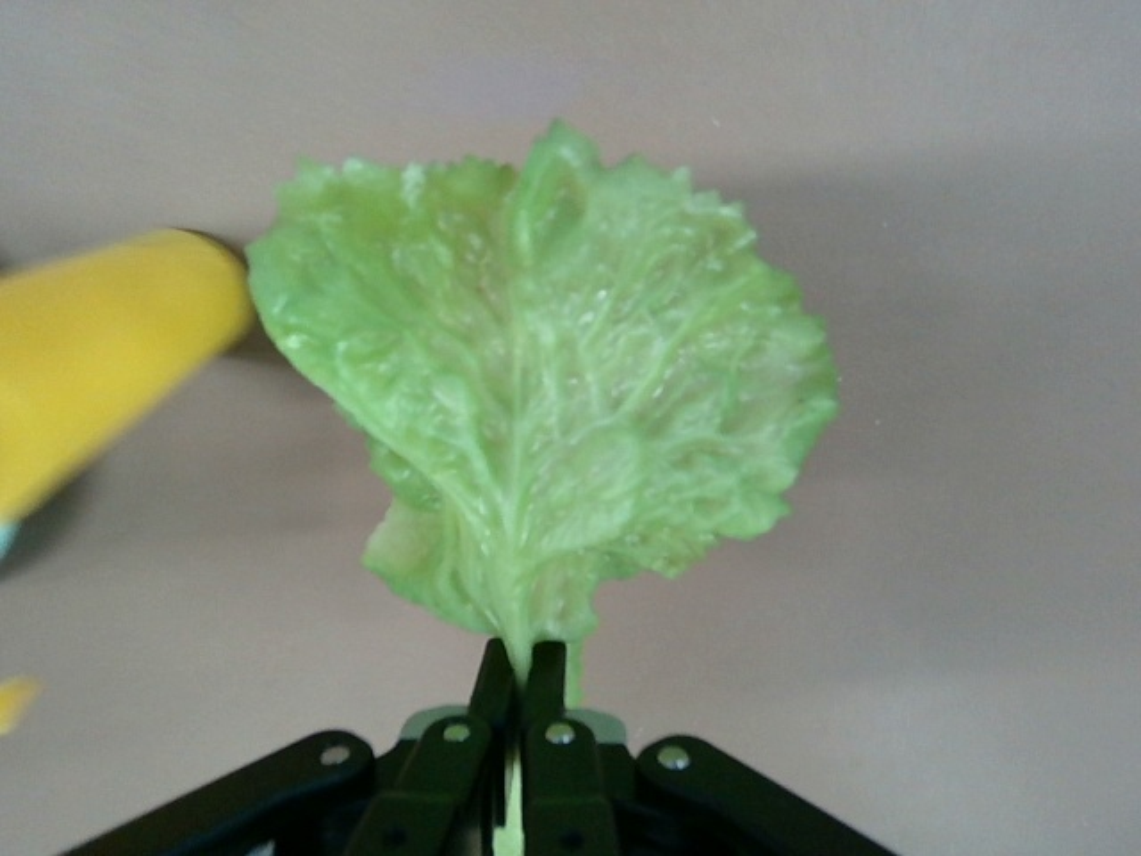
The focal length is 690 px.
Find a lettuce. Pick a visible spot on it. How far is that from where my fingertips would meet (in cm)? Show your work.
Where the fingertips would meet: at (529, 682), depth: about 16.4 cm
Lettuce: at (589, 391), depth: about 12.7 cm
Ahead = object depth - fingertip depth = 12.7 - 16.4 = -3.7 cm
Right of the fingertips: about 1.3 cm
Down from the fingertips: about -6.7 cm
Straight-line distance = sqrt(ahead^2 + right^2 + down^2) = sqrt((-3.7)^2 + 1.3^2 + (-6.7)^2) = 7.8 cm
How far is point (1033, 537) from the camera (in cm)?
33.7
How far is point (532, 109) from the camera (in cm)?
24.2
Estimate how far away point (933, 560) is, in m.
0.34
